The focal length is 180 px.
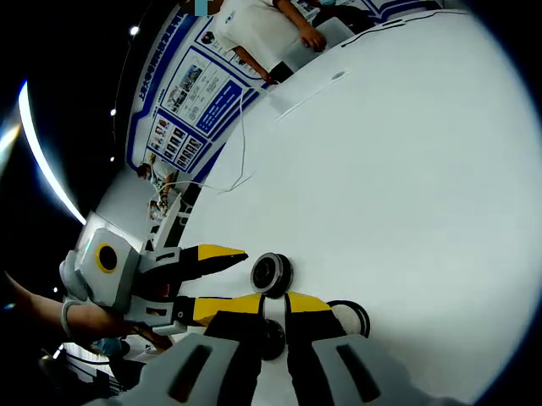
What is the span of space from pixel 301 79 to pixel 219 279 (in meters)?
0.713

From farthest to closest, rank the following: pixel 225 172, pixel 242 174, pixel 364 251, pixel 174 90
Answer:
pixel 174 90
pixel 225 172
pixel 242 174
pixel 364 251

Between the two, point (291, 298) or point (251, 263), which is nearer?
point (291, 298)

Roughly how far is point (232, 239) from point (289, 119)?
302 mm

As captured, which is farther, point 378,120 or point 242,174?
point 242,174

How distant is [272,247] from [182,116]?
9.575 feet

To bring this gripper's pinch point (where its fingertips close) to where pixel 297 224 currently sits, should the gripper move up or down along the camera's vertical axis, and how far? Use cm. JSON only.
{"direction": "up", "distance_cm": 4.5}

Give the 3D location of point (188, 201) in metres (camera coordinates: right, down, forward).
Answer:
(-1.120, -0.090, 2.148)

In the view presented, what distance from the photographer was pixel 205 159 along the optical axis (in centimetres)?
300.1

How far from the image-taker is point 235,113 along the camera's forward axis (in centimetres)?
223.5

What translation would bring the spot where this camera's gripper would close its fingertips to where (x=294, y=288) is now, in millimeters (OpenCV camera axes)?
(14, 10, 25)

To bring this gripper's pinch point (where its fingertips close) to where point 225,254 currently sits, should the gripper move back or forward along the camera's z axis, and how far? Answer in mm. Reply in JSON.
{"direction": "forward", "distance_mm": 30}

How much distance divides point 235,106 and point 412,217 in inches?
100.39

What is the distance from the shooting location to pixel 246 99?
2.035 m

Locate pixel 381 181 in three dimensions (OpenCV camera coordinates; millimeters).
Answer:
(94, -24, 137)

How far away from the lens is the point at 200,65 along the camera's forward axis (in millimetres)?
1582

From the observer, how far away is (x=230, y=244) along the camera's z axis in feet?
0.928

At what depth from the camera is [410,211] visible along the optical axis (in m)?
0.104

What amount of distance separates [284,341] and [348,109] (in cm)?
30.7

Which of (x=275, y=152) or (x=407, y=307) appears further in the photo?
(x=275, y=152)

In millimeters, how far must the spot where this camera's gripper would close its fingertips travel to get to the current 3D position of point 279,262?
34

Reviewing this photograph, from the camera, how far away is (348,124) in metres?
0.212

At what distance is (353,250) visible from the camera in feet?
0.419

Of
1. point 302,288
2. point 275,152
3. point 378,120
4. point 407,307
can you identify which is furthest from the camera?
point 275,152

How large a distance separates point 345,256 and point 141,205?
14.100 feet

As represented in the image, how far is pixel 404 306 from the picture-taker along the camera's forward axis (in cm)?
7.7

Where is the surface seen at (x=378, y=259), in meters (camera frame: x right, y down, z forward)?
(0.074, 0.036, 0.109)
